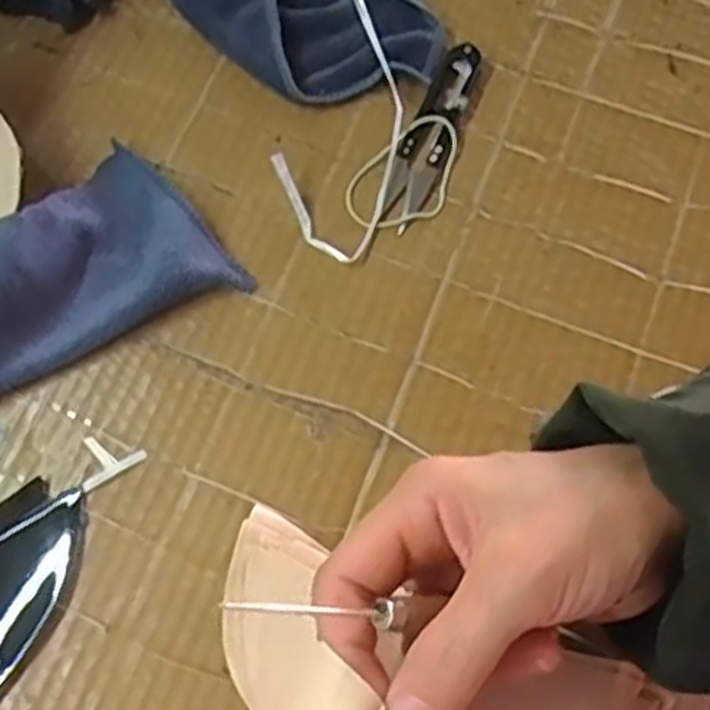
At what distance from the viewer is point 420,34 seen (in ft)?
1.474

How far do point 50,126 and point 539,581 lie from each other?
1.092 ft

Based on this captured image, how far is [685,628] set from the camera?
24.6cm

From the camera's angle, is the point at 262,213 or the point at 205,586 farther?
the point at 262,213

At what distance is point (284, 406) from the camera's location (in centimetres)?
39.0

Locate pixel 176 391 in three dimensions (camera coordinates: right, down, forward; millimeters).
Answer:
(-79, 16, 394)

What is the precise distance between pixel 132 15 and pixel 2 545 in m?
0.276

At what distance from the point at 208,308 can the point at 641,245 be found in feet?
0.668

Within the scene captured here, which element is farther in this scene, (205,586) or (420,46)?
(420,46)

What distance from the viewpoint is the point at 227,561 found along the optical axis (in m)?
0.367

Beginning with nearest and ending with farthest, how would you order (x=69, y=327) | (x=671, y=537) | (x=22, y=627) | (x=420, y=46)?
1. (x=671, y=537)
2. (x=22, y=627)
3. (x=69, y=327)
4. (x=420, y=46)

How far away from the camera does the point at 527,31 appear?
459 mm

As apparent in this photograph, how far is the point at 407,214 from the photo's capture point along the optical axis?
0.421 meters

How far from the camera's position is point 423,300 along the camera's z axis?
40.6 cm

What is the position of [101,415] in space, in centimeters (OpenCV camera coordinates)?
(-11.1, 2.6, 39.1)

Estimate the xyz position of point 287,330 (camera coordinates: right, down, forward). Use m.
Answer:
(-0.030, -0.011, 0.404)

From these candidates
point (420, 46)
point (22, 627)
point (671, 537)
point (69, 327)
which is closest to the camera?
point (671, 537)

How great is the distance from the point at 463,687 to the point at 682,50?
354mm

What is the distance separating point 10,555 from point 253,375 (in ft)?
0.408

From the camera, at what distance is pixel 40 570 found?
364 mm

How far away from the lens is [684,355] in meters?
0.388

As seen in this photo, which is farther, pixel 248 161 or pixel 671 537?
pixel 248 161

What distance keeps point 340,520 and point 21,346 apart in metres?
0.159
